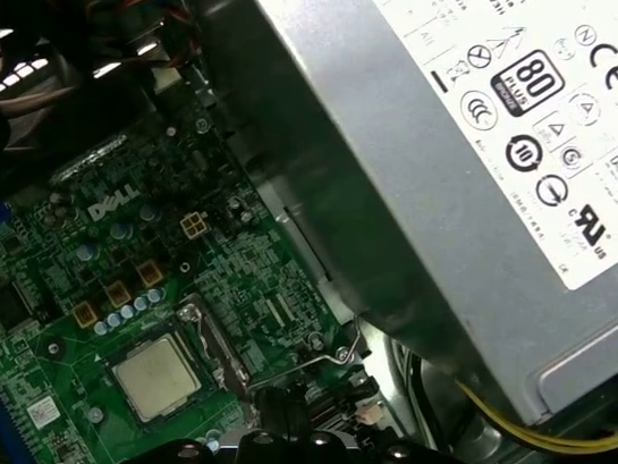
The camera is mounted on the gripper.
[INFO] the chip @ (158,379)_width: 0.03 meters.
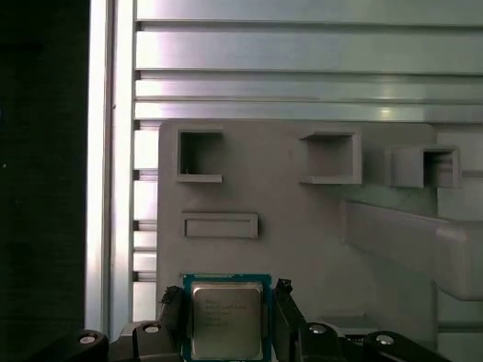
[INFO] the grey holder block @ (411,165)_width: 0.03 meters.
